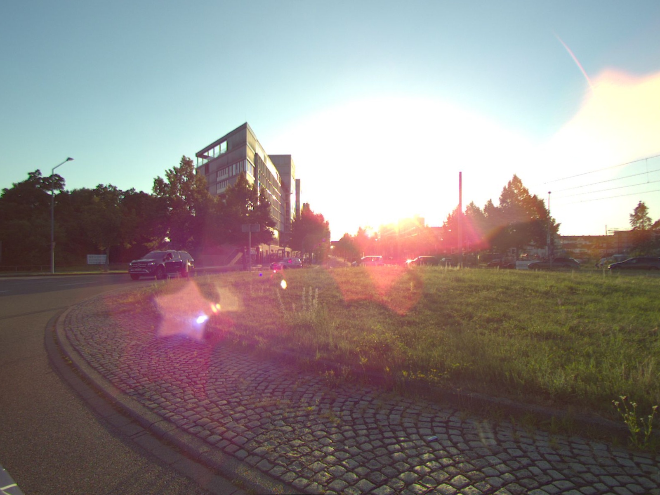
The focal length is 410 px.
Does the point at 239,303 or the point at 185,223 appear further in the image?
the point at 185,223

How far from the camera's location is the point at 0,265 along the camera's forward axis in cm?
4623

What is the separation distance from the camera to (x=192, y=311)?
8780mm

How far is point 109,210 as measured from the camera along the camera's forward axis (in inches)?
1580

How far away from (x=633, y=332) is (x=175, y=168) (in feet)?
167

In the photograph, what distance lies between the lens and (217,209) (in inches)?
2058

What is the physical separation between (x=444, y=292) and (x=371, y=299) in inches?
110

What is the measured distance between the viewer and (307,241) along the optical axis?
7132 cm

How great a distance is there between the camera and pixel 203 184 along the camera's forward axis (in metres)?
48.2

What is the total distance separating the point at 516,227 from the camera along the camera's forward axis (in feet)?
218

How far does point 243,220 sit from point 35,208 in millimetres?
33969

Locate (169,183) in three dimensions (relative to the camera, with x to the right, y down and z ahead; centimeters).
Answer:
(-2005, -778, 4999)

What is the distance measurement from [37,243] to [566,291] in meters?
55.7

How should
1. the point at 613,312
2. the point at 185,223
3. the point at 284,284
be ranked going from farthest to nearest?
the point at 185,223
the point at 284,284
the point at 613,312

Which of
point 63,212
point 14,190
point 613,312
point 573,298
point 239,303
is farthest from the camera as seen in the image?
point 63,212

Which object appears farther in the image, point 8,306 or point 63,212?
point 63,212

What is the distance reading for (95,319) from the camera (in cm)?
855

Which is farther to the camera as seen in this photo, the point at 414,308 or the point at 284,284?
the point at 284,284

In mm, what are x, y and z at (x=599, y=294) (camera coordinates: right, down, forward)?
(6897, 1175, 11115)

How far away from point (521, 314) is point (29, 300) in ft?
48.4

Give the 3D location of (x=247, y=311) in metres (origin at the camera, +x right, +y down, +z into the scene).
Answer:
(-1.72, 1.29, 8.47)

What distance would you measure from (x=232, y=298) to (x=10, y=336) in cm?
496

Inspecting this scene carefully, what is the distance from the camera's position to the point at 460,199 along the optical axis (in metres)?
37.5
